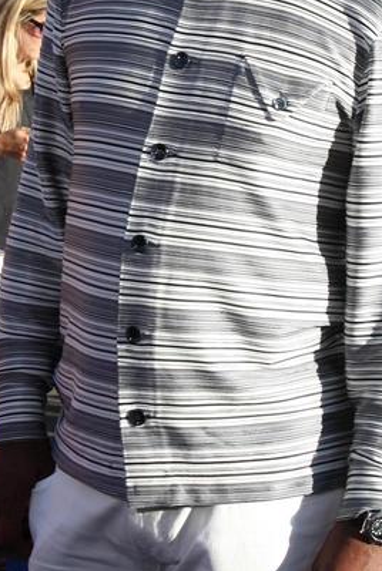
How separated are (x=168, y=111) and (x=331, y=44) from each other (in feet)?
0.86

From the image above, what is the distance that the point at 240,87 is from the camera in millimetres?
2509

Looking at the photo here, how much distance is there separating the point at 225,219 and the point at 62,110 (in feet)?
1.40

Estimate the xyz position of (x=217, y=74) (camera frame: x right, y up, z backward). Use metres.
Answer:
(0.04, 0.31, -2.52)

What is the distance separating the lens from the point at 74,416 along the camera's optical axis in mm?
2692

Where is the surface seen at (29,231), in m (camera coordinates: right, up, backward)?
(-0.27, 0.09, -2.81)

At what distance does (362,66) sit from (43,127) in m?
0.59

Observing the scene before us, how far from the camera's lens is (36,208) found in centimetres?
281

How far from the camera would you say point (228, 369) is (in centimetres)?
253

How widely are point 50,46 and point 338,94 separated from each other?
538mm

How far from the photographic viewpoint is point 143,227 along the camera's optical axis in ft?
8.36

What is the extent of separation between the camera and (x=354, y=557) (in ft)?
8.13

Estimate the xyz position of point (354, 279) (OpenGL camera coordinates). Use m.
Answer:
(0.24, 0.01, -2.52)

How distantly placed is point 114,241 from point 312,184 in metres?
0.31

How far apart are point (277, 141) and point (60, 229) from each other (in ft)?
1.51

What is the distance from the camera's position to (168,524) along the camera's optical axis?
2583 millimetres

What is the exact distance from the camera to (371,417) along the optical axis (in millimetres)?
2522

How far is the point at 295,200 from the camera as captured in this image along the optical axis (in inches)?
99.2
